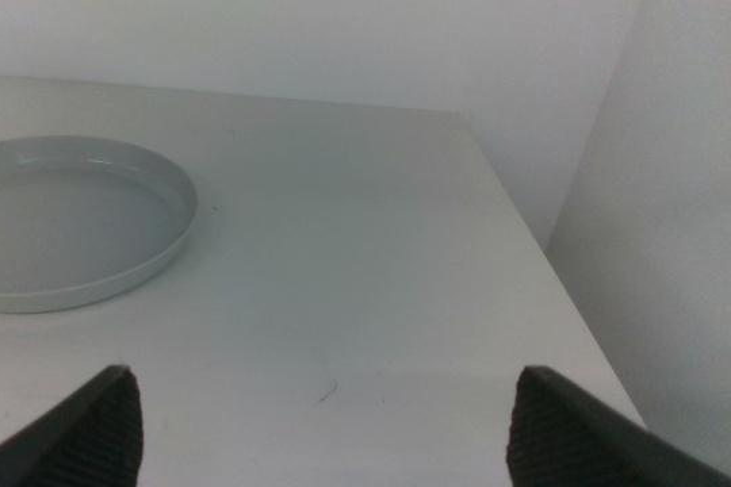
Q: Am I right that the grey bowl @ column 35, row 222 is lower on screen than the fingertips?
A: No
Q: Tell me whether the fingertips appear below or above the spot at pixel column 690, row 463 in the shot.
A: Above
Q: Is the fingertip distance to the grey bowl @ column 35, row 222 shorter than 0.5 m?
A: Yes
